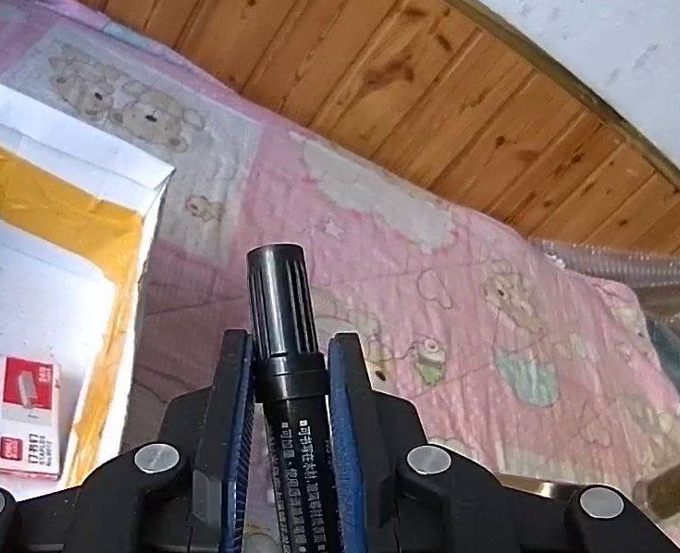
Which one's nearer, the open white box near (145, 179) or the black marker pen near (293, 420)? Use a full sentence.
Comparing how far the open white box near (145, 179) and the black marker pen near (293, 420) are from the camera, the nearer is the black marker pen.
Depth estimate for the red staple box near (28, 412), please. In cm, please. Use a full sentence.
The camera is separated from the red staple box near (28, 412) by 27.4 centimetres.
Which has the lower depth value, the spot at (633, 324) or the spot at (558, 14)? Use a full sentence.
Of the spot at (633, 324) and the spot at (558, 14), the camera is closer to the spot at (558, 14).
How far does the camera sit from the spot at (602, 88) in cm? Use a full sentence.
The camera sees the spot at (602, 88) at a depth of 63.8 centimetres.
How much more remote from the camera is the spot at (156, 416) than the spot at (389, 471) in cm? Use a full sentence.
The depth of the spot at (156, 416) exceeds that of the spot at (389, 471) by 25.5 centimetres.
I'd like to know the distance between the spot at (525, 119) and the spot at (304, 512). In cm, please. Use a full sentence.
The 3D distance between the spot at (525, 119) and the spot at (304, 512) comes to 64.8 centimetres.
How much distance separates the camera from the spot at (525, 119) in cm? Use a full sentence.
By my estimate, the spot at (525, 119) is 66.3 centimetres from the camera.
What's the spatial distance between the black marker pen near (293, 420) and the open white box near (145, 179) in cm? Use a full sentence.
The black marker pen near (293, 420) and the open white box near (145, 179) sit about 23.2 centimetres from each other.
